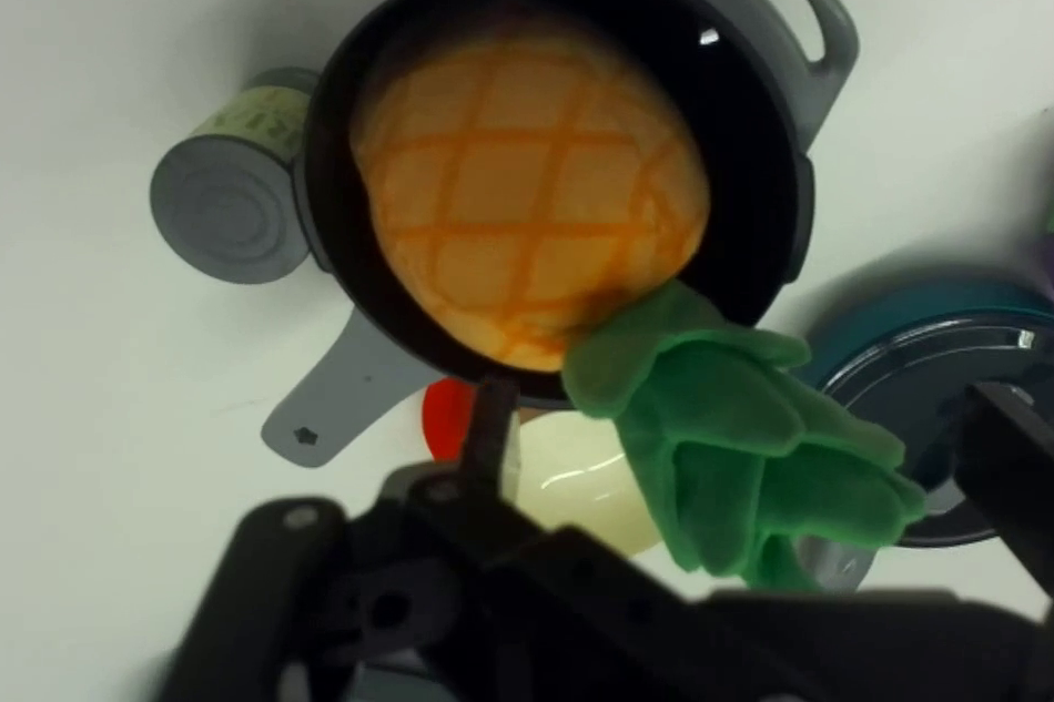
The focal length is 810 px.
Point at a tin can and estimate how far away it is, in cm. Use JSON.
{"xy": [230, 203], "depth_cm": 21.3}
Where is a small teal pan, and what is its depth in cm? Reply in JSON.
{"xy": [904, 321], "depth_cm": 26.6}
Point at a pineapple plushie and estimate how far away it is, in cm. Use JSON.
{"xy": [528, 182], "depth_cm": 16.7}
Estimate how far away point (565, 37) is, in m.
0.178
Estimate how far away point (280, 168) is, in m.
0.207
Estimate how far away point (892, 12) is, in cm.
24.1
